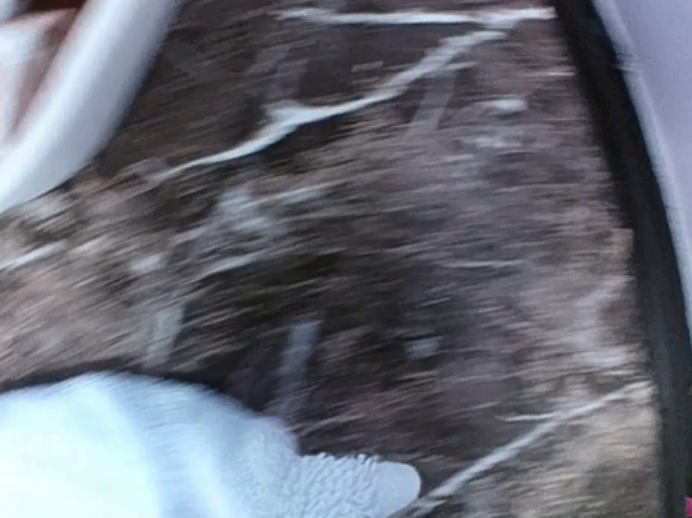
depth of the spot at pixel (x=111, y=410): 179 millimetres
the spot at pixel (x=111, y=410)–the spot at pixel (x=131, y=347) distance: 27 millimetres
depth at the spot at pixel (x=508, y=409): 196 millimetres
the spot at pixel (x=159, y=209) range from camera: 186 millimetres
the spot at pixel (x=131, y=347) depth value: 185 millimetres
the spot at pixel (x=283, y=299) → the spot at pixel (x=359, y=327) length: 31 millimetres
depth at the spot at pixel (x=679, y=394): 208 millimetres
